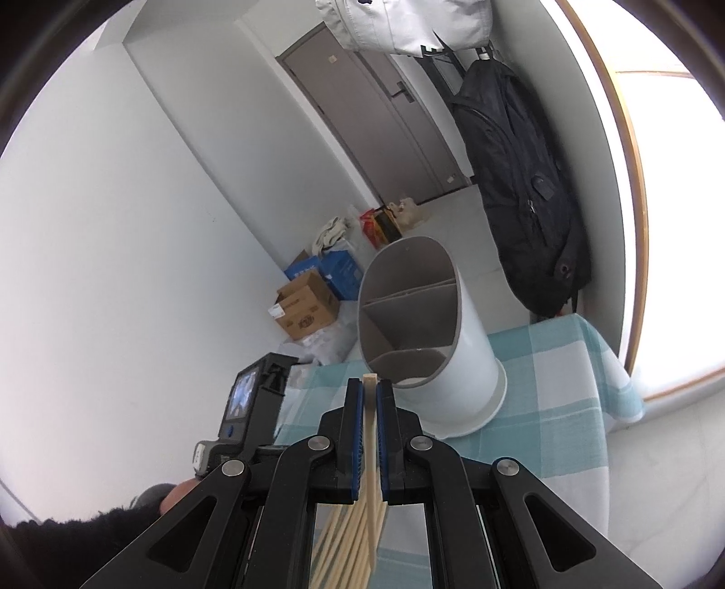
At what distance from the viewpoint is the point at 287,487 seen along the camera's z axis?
0.185 ft

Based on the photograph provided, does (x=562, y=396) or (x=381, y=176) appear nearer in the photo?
(x=562, y=396)

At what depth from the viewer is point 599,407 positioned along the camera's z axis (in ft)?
0.618

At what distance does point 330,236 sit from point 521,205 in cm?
129.9

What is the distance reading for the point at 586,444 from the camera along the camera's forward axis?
17.3cm

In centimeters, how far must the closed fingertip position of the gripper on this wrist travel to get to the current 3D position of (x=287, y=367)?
13.1

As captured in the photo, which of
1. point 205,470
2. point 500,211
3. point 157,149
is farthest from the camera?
point 157,149

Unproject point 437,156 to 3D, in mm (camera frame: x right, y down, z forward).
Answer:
(583, -1386, 2097)

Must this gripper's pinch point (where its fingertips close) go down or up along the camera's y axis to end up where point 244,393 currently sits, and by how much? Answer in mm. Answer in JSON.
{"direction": "down", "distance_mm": 32}

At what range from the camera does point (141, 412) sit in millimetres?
737

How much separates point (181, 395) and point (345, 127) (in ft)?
7.962

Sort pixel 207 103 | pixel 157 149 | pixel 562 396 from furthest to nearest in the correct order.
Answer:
pixel 207 103
pixel 157 149
pixel 562 396

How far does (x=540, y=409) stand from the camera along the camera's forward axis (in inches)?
9.04

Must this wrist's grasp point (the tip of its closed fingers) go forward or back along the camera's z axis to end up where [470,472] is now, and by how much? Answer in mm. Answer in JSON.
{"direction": "back", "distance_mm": 64}

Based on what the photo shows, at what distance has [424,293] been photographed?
0.238 m

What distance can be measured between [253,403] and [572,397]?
0.965 feet

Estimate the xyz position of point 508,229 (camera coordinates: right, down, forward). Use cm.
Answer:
(22.0, -13.8, 39.1)

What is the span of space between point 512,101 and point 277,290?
1.356 metres

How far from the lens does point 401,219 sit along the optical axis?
2014 mm

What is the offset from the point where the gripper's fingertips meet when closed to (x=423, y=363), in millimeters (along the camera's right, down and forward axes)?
(44, 3, 101)

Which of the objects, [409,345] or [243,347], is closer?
[409,345]

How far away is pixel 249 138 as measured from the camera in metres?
1.442

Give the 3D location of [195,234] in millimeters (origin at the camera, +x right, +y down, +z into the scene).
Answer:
(-804, -373, 1071)

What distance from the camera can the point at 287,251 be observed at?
5.186 feet

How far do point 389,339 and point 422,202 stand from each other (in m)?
2.447

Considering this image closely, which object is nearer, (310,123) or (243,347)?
(243,347)

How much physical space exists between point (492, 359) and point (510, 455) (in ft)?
0.315
